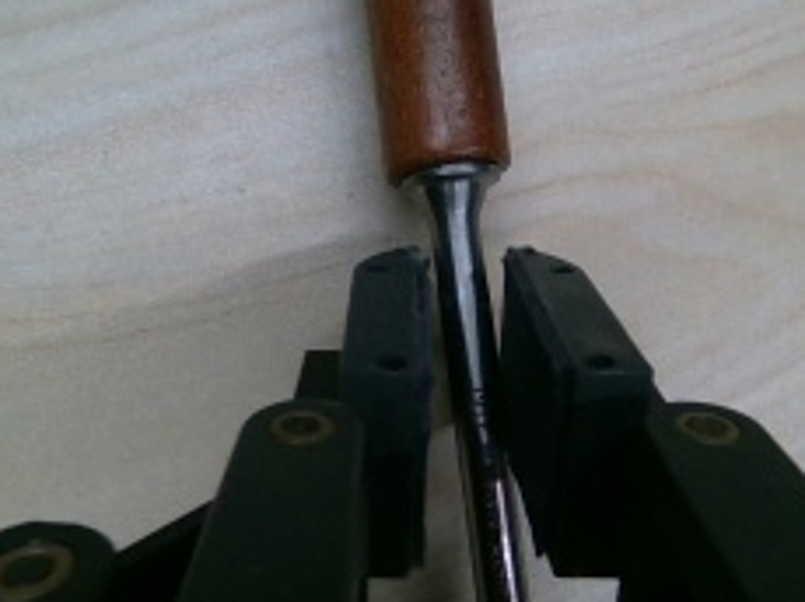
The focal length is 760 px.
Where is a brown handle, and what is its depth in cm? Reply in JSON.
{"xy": [435, 64], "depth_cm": 9.0}
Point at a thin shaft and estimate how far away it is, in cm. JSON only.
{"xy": [453, 187], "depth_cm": 9.3}
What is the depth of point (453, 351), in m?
0.095
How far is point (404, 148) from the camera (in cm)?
9.2
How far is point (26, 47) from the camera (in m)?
0.112
